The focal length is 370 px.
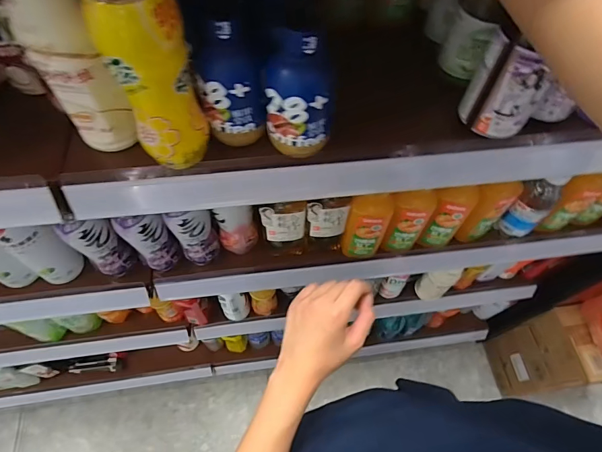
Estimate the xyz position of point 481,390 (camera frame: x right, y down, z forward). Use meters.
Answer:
(0.655, 0.594, 1.359)

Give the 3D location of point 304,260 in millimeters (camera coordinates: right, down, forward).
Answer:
(6, 66, 728)

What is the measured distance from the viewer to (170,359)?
3.946 ft

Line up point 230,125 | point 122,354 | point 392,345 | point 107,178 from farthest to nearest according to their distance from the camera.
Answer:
point 392,345
point 122,354
point 107,178
point 230,125

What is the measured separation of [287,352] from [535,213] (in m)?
0.510

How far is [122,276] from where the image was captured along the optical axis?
2.170ft

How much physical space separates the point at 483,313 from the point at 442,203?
2.954ft

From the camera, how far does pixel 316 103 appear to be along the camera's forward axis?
0.336m

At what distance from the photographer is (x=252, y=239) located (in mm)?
655

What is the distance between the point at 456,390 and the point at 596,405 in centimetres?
52.6

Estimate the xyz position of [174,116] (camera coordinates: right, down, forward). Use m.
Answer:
(-0.112, -0.097, 0.332)

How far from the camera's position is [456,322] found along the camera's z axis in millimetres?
1359

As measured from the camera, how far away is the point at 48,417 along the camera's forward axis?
1.332 metres

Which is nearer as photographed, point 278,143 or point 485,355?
point 278,143

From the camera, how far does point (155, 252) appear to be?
1.974 feet

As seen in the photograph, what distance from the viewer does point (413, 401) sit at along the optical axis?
1.339 ft

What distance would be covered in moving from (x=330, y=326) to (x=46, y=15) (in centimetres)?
35.3

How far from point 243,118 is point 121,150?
154 mm

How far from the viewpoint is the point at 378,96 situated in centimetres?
57.8

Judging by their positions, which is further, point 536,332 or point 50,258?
point 536,332

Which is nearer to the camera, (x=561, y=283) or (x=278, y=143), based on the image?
(x=278, y=143)

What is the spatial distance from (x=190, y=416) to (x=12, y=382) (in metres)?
0.527

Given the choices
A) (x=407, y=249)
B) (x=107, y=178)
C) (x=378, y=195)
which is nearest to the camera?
(x=107, y=178)
